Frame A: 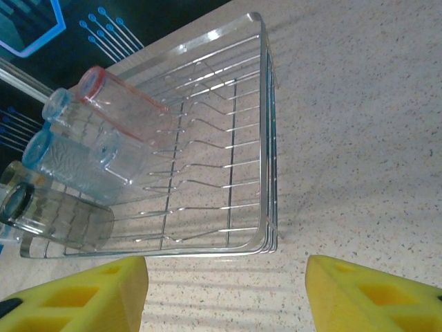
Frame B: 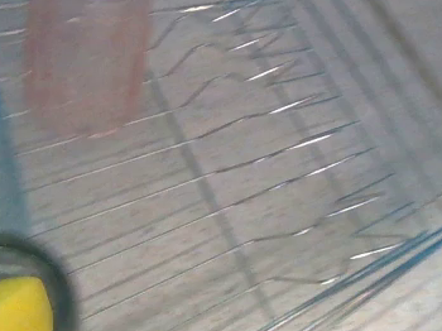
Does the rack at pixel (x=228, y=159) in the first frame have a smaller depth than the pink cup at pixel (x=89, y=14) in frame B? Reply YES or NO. NO.
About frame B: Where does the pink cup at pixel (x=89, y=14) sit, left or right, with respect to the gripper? Left.
